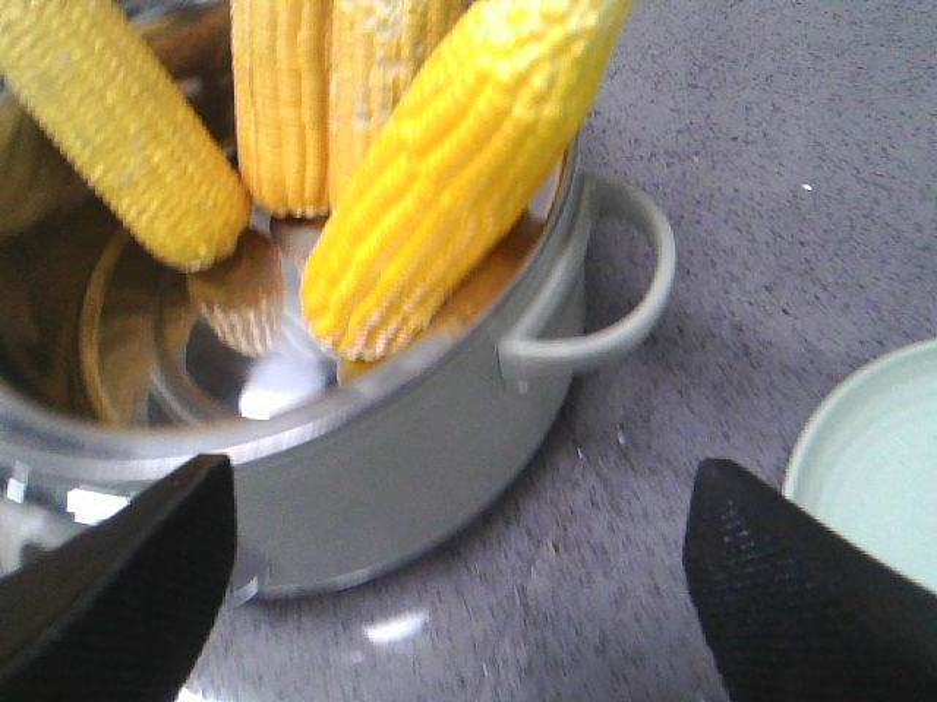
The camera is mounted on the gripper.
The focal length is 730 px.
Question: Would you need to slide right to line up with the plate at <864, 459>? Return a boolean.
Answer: true

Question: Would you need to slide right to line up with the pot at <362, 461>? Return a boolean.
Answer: false

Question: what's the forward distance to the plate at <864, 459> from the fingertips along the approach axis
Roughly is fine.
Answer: about 15 cm

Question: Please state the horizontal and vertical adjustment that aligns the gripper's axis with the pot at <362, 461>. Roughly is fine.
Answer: left by 3 cm, then down by 4 cm

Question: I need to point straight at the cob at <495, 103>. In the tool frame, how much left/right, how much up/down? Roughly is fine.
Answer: right by 1 cm, then up by 6 cm

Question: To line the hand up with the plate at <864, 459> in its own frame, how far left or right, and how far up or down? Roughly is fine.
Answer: right by 16 cm, then down by 8 cm

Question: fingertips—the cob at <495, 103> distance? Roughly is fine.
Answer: about 10 cm

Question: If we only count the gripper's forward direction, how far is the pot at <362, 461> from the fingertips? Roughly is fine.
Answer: about 8 cm

